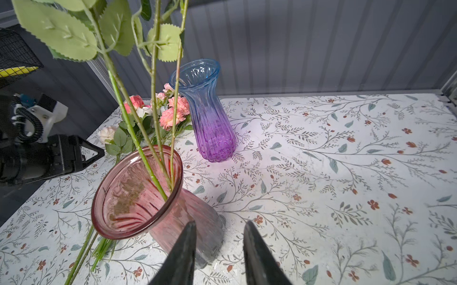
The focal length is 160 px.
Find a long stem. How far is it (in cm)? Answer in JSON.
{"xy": [180, 52], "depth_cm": 15.3}
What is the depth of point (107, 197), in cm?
17.5
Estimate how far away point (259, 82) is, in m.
0.584
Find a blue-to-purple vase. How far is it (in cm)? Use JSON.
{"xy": [199, 73], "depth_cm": 33.4}
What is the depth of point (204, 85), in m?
0.278
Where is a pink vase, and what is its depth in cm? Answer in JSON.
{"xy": [131, 211], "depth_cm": 18.9}
